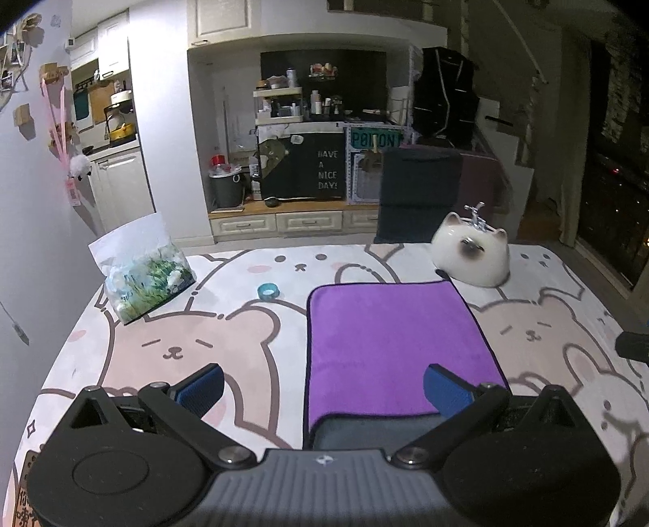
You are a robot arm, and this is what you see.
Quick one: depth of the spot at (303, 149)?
Around 1.89 m

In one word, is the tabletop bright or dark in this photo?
Bright

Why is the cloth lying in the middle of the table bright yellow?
The cloth in the middle of the table is purple, not yellow.

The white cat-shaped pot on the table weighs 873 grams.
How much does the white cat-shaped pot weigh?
The white cat-shaped pot weighs 873 grams.

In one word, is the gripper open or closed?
Open

